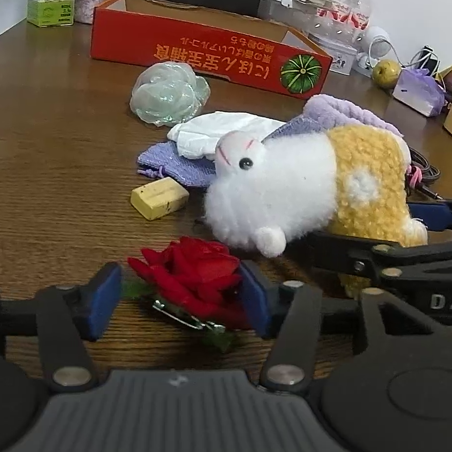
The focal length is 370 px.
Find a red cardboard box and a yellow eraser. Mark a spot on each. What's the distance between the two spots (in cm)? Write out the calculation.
Red cardboard box: pixel (137, 30), depth ≈ 43.5 cm
Yellow eraser: pixel (161, 197), depth ≈ 22.4 cm
Gap across the image ≈ 20.6 cm
Depth gap = 43.5 − 22.4 = 21.1 cm
Total distance = √(gap across the image² + depth gap²) = √(20.6² + 21.1²) = 29.5 cm
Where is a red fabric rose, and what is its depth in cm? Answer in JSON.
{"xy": [194, 272], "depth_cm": 14.0}
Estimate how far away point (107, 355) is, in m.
0.144
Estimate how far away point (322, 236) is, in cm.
16.8
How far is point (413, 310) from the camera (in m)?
0.078
